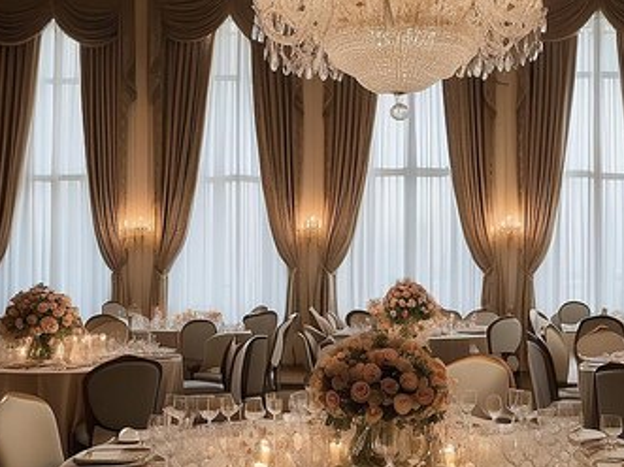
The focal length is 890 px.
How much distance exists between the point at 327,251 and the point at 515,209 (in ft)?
7.68

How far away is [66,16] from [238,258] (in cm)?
359

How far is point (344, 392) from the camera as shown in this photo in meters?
2.94

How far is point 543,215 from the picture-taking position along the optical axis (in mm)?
10475

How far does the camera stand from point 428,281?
36.0ft

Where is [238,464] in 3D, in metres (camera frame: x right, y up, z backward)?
(-0.25, -0.81, -3.16)

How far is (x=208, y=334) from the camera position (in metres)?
8.89

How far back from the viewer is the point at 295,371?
35.9 feet

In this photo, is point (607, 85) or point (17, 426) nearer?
point (17, 426)

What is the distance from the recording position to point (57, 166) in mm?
11524

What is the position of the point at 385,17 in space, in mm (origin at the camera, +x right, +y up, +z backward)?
(438, 1281, -5300)

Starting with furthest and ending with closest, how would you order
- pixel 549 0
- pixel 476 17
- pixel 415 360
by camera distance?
pixel 549 0
pixel 476 17
pixel 415 360

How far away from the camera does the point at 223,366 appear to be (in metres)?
7.53

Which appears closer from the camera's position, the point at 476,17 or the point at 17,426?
the point at 17,426

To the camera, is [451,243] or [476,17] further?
[451,243]

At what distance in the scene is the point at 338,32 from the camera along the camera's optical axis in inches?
215

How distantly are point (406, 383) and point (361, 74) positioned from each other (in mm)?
3198

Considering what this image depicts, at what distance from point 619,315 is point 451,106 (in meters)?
3.20

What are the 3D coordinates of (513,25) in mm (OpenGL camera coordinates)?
(1299, 1345, -5674)

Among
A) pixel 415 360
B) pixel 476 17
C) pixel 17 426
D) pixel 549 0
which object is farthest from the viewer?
pixel 549 0

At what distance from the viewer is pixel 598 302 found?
10.6 meters

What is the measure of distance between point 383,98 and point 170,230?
10.1 ft

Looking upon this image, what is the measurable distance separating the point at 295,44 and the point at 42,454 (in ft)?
10.8
